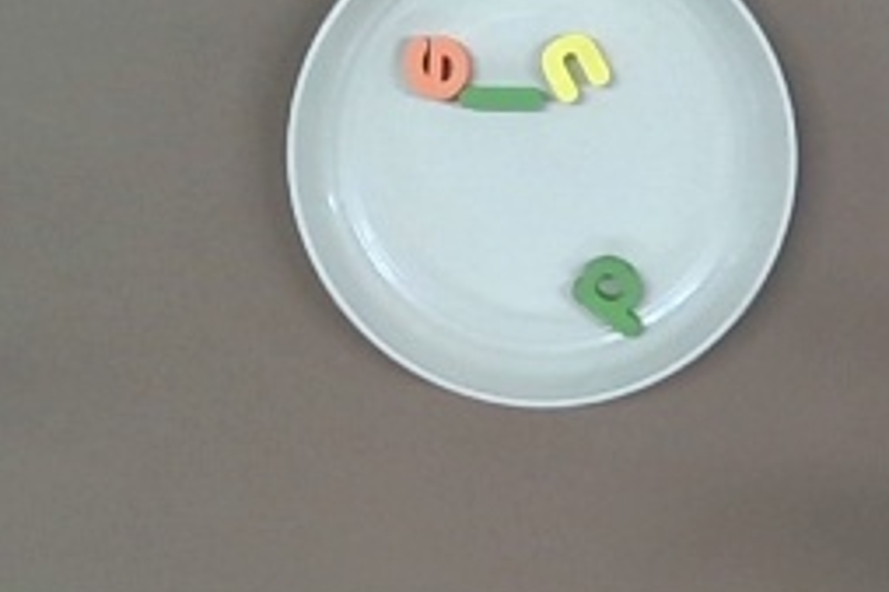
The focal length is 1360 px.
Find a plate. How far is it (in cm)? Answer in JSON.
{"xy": [547, 253], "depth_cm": 56.3}
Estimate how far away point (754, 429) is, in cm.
59.1
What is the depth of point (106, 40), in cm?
53.7
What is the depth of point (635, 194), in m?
0.556
